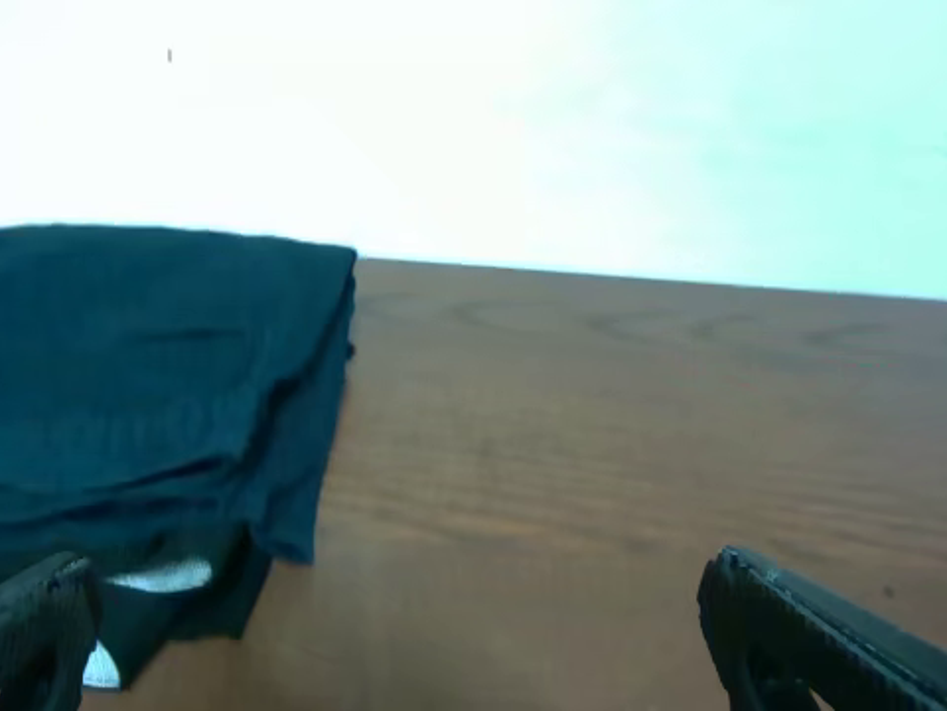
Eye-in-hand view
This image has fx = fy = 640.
[request] Determine the left-right offset of the cloth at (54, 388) from the fingertips. Report lengths in cm.
[reply] 16.3cm to the left.
[request] Does the TCP fall short of the cloth after 44cm along its heading? Yes or no?
[reply] No.
